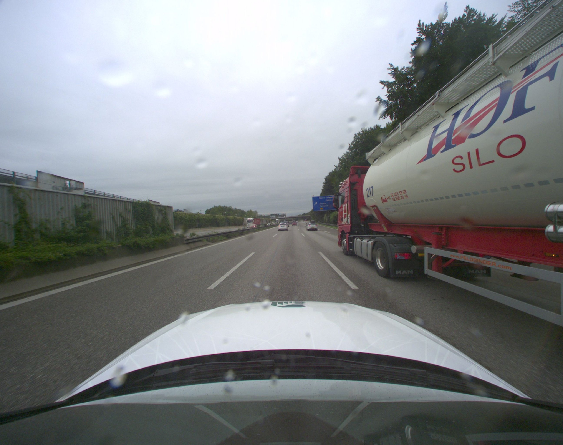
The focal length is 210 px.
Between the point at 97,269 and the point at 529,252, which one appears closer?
the point at 529,252

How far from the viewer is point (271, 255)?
32.1 feet

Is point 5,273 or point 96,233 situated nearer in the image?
point 5,273

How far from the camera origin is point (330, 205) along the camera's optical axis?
238 feet

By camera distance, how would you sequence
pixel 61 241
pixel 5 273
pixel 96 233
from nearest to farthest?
pixel 5 273, pixel 61 241, pixel 96 233

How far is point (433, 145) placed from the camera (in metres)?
3.67

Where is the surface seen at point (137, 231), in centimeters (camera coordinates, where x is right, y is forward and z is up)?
(-671, 953, -46)

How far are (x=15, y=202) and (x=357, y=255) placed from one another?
1045cm

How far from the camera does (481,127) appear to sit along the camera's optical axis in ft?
8.90

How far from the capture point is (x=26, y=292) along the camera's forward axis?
4.79m

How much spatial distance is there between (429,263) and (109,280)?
7.99m

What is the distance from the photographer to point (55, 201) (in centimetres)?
656

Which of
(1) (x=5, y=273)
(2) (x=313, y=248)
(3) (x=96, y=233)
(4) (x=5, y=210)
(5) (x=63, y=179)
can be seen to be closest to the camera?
(1) (x=5, y=273)

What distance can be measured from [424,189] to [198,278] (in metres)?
5.81

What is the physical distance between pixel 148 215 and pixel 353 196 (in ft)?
32.6

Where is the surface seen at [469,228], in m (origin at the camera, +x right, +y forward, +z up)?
(3.13, 3.57, -0.12)

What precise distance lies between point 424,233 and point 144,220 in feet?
38.1

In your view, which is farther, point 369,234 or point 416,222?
point 369,234

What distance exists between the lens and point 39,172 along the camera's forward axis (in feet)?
159

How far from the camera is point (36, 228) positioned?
5996 millimetres

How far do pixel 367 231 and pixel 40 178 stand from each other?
72.6 m

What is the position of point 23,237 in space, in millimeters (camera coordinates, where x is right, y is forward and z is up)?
(-7069, 5687, -429)

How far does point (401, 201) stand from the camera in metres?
4.89
